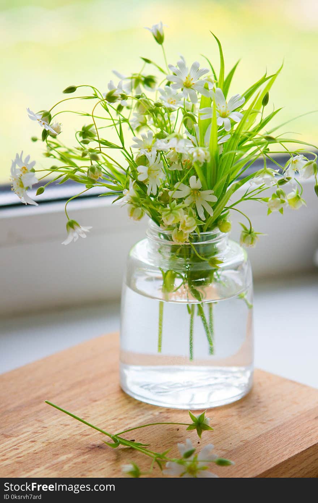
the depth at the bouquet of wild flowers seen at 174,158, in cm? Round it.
I'd estimate 51 centimeters.
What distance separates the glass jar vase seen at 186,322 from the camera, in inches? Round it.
Depth: 22 inches.
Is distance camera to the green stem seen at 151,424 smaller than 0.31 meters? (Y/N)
N
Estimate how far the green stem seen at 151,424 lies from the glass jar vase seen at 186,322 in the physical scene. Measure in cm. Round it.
Estimated: 7 centimeters.
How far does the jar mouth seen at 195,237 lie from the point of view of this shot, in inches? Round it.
I'd say 22 inches.
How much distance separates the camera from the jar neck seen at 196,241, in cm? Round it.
About 55 centimeters from the camera.
